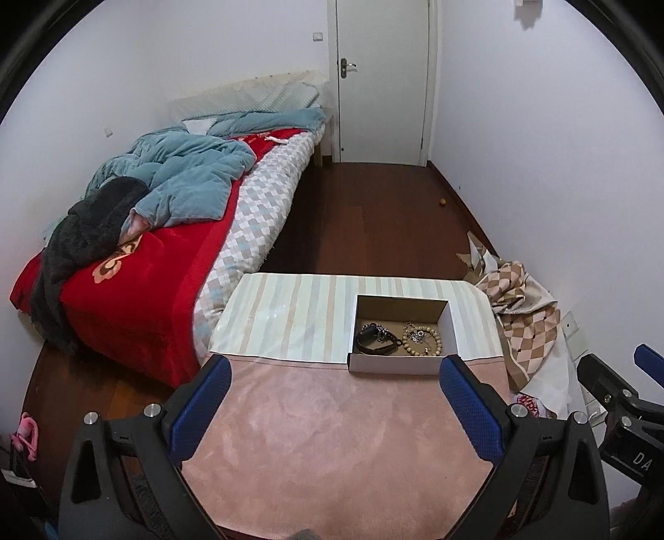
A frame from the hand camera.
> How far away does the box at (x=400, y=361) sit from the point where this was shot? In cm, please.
37.6 centimetres.
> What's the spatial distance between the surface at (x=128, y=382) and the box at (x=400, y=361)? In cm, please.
113.1 centimetres.
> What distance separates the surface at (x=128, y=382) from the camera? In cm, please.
78.2 centimetres.
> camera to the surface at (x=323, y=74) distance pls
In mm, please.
1618 millimetres.
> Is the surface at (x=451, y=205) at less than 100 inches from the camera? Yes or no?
Yes.
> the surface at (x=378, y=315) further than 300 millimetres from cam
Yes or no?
Yes.
